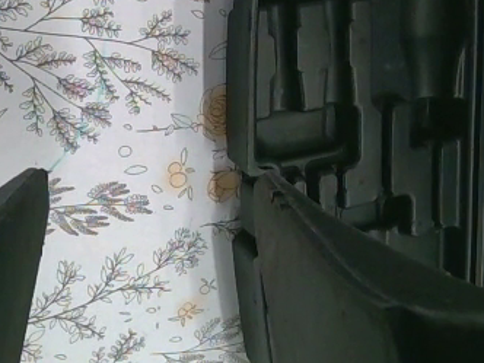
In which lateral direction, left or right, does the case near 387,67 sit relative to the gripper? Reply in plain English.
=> To reach the case near 387,67, the hand has to go right.
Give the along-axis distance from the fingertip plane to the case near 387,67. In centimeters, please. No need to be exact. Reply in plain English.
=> Projected onto the approach axis, the distance from the fingertips to the case near 387,67 comes to 12cm.
